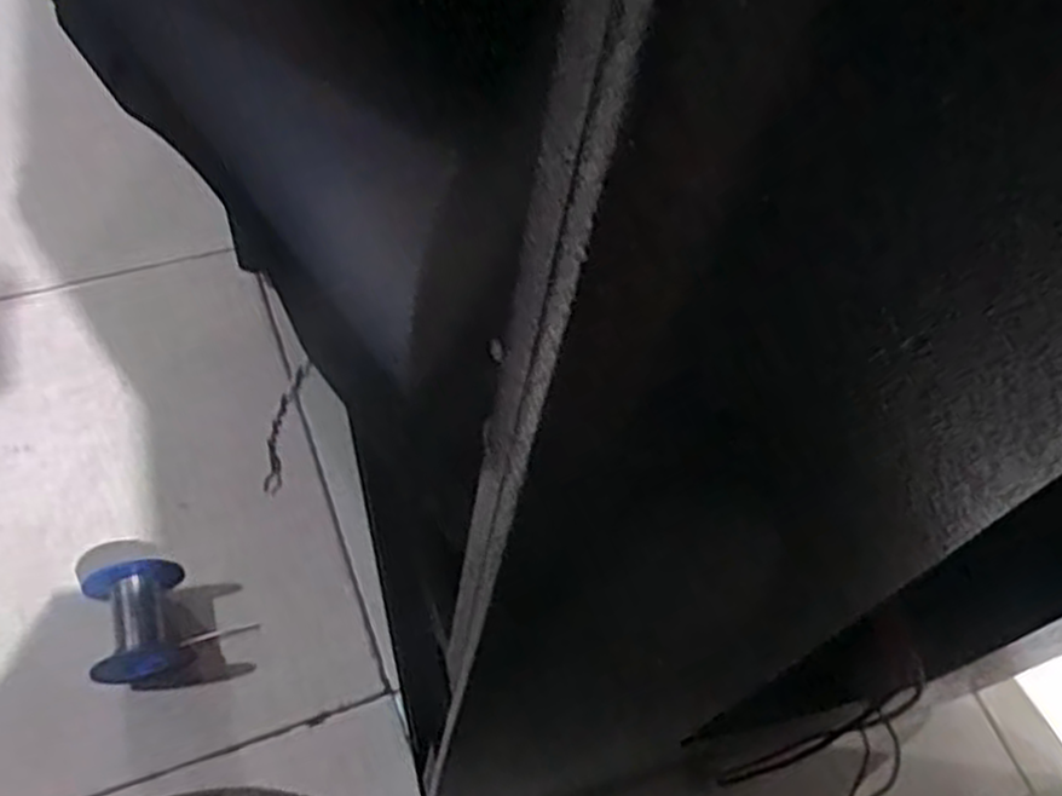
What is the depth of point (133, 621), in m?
0.594
